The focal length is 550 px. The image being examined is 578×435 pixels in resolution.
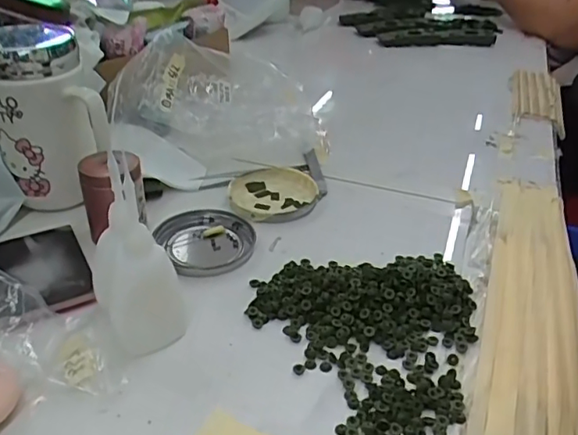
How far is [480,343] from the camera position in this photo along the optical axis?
13.79 inches

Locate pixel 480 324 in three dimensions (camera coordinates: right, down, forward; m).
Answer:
(0.127, 0.071, 0.366)

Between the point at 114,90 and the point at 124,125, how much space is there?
0.04 metres

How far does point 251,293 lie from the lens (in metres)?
0.39

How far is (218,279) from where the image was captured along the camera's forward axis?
0.40m

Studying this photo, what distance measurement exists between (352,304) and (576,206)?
1.04 m

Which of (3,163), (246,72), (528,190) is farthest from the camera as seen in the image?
(246,72)

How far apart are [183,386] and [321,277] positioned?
12.1 cm

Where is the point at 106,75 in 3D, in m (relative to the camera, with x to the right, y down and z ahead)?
(-0.187, -0.145, 0.567)

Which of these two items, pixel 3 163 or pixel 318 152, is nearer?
pixel 3 163

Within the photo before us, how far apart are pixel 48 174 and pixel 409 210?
1.029ft

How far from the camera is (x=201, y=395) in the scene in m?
0.31

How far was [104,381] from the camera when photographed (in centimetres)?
30.9

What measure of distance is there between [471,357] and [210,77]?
384mm

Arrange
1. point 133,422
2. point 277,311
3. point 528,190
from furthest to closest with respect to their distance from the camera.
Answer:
point 528,190
point 277,311
point 133,422

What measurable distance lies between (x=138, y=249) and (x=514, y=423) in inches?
9.01

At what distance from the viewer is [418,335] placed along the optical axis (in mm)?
356

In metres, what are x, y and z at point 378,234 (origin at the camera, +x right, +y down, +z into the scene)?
(0.086, 0.016, 0.531)

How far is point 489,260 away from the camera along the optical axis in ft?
1.41

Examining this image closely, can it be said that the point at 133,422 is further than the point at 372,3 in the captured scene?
No

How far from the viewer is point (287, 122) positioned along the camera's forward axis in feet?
1.96

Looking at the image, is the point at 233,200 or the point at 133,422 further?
the point at 233,200

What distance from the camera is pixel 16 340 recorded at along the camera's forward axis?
31.0 centimetres
